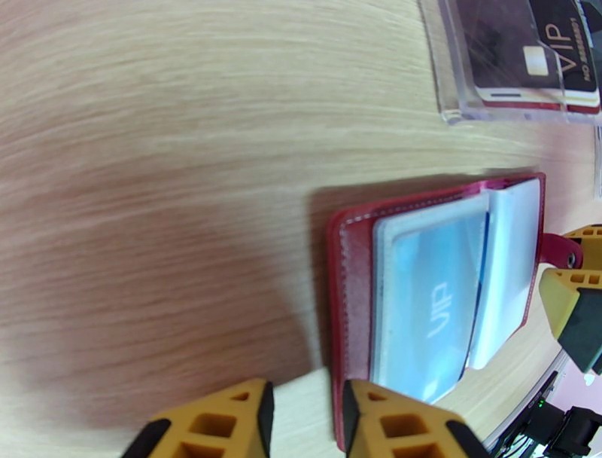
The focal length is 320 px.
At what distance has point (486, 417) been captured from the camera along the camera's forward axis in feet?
0.694

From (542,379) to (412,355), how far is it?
41.6cm

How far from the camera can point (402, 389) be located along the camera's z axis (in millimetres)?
106

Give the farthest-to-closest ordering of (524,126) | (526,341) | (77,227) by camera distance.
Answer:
(526,341) > (524,126) > (77,227)

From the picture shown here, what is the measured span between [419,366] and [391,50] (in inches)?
4.42

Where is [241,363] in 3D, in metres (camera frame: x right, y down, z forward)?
(-0.018, 0.038, 0.086)

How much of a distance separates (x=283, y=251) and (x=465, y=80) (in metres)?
0.094

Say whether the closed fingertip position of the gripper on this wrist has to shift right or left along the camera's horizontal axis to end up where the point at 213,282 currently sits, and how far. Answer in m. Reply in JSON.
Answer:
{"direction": "left", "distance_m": 0.025}

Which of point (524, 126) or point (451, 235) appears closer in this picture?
point (451, 235)

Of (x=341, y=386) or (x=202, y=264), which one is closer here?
(x=202, y=264)

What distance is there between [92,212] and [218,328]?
0.045 m

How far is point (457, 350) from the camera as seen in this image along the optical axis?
120 mm

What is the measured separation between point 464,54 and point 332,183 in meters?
0.077

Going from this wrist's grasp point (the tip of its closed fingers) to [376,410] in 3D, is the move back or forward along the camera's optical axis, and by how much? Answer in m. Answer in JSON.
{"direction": "back", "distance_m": 0.021}

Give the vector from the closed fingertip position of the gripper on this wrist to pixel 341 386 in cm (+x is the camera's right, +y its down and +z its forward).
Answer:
(1.1, 0.3, 0.8)

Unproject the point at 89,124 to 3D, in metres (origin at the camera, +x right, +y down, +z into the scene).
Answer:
(-0.049, -0.025, 0.055)

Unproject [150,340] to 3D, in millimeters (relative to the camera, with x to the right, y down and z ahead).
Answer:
(-40, 28, 73)

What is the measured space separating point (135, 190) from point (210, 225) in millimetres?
20

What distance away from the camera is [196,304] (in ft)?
0.252

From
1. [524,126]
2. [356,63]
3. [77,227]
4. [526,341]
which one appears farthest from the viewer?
[526,341]

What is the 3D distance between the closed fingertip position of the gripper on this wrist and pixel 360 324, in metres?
0.026

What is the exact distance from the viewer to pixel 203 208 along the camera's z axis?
7.3 centimetres

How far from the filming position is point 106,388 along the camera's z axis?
0.069 m

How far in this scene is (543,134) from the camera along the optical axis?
0.148 m

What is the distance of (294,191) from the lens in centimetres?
8.2

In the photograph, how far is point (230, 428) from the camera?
0.070m

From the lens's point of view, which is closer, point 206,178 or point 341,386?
point 206,178
